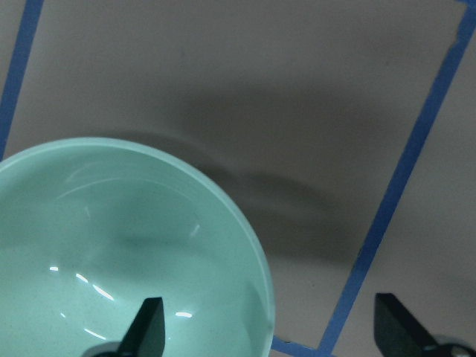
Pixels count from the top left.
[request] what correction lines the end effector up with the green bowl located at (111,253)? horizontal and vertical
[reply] 8.7 centimeters left, 1.0 centimeters up
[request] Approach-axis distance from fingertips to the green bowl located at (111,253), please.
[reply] Approximately 4.2 centimeters
